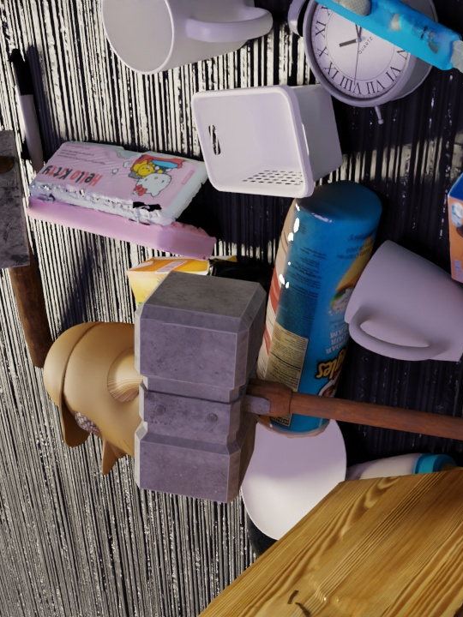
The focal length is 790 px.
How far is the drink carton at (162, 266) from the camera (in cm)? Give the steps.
Opposite edges: (134, 303), (235, 256)
Actual size across the view ≈ 10.9 cm
Apparent size = √((235 - 134)² + (303 - 256)²) = 111 px
Depth = focal length × actual size / apparent size = 790 × 10.9 / 111 = 77.6 cm
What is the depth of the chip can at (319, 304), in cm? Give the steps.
Opposite edges: (346, 180), (280, 432)
Actual size across the view ≈ 22.0 cm
Apparent size = √((346 - 280)² + (432 - 180)²) = 260 px
Depth = focal length × actual size / apparent size = 790 × 22.0 / 260 = 66.8 cm
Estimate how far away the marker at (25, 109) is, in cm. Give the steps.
Opposite edges: (16, 47), (38, 171)
Actual size across the view ≈ 13.1 cm
Apparent size = √((38 - 16)² + (171 - 47)²) = 126 px
Depth = focal length × actual size / apparent size = 790 × 13.1 / 126 = 82.1 cm
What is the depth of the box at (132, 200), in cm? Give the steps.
Opposite edges: (28, 191), (215, 238)
Actual size across the view ≈ 18.3 cm
Apparent size = √((215 - 28)² + (238 - 191)²) = 193 px
Depth = focal length × actual size / apparent size = 790 × 18.3 / 193 = 74.9 cm
